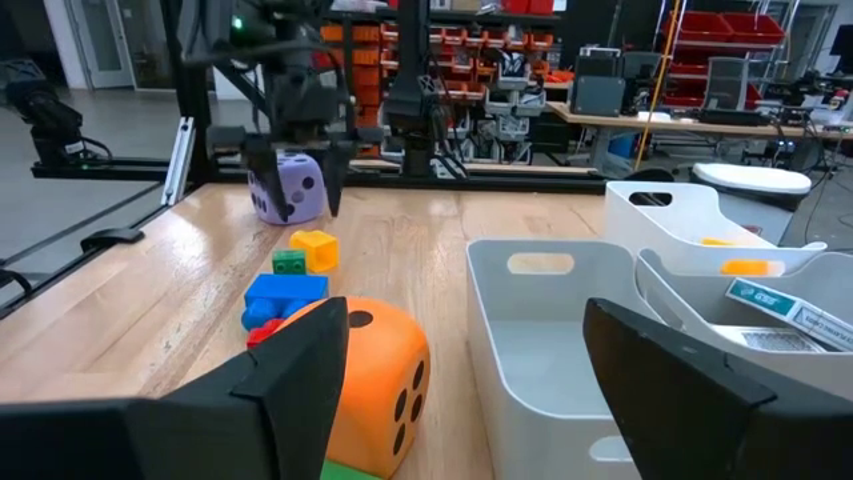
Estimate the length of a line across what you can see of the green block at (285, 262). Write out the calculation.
Actual size ≈ 3.1 cm
Opposite edges: (272, 262), (305, 262)
Size in pixels = 305 - 272 = 33 px
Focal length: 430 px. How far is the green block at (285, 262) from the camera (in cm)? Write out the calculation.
Distance from the camera = focal length * actual size / size in pixels = 430 * 3.1 / 33 = 40.4 cm
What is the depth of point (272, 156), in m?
0.44
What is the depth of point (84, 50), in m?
4.56
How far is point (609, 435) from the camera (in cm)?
19.0
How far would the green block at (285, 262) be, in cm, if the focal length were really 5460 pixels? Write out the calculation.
Distance from the camera = focal length * actual size / size in pixels = 5460 * 3.1 / 33 = 512.9 cm
